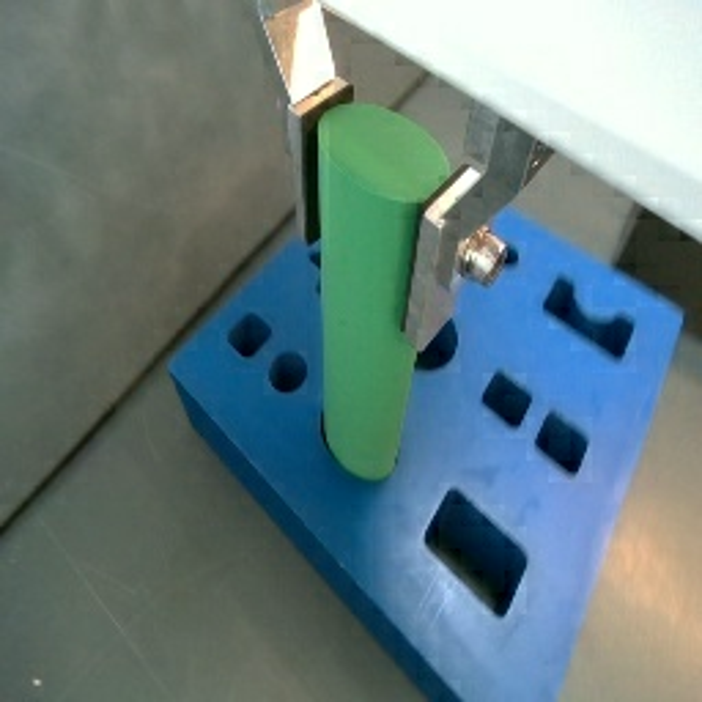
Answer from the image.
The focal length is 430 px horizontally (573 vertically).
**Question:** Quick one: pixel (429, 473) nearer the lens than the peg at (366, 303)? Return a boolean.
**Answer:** False

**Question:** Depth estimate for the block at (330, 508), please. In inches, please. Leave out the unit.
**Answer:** 8.3

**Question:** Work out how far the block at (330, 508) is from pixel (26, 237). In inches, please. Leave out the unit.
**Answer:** 8.9

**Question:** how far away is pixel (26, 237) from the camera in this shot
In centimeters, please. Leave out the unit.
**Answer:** 26.2

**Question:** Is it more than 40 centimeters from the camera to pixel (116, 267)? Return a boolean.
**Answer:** False

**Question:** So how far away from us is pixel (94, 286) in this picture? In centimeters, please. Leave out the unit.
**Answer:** 28.6

